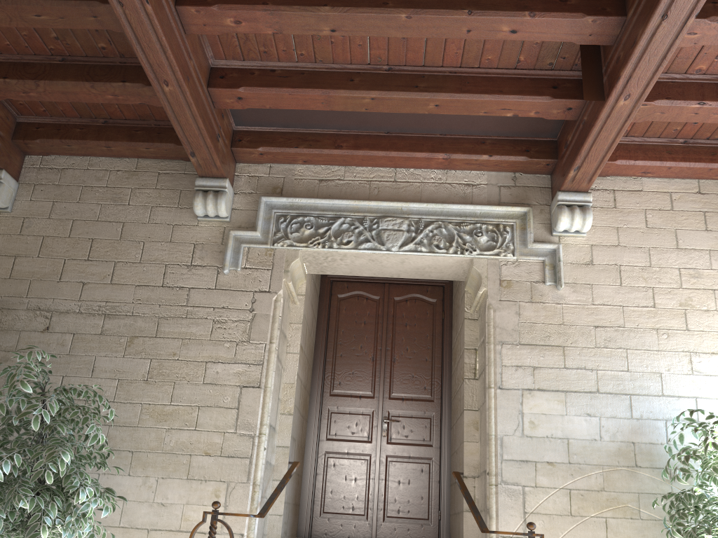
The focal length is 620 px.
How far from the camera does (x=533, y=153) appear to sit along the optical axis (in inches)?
155

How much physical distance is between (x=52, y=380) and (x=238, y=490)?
1319 mm

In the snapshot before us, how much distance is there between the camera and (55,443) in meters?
2.82

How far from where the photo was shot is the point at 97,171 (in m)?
4.21

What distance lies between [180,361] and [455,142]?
2197 millimetres

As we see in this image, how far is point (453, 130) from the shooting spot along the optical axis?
13.0 feet

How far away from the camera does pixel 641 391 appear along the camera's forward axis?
358 centimetres

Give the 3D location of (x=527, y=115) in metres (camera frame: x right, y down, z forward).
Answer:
(0.96, -1.03, 3.53)

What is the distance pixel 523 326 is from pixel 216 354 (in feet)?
6.09

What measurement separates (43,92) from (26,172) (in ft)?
2.73

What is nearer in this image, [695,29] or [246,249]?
[695,29]

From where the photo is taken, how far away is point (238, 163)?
13.8 ft

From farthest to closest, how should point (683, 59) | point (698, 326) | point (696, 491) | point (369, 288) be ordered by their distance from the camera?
point (369, 288)
point (698, 326)
point (683, 59)
point (696, 491)

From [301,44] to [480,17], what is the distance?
39.5 inches

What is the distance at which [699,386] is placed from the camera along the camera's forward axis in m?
3.58

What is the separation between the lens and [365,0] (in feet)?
9.54

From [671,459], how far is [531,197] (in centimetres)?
177

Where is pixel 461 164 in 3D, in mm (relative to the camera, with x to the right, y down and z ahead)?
(663, -865, 4039)

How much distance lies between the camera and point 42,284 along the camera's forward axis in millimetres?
3936

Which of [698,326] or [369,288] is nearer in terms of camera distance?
[698,326]

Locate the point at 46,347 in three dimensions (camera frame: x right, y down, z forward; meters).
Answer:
(-1.90, 0.30, 3.79)

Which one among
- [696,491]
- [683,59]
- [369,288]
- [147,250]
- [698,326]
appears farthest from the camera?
[369,288]
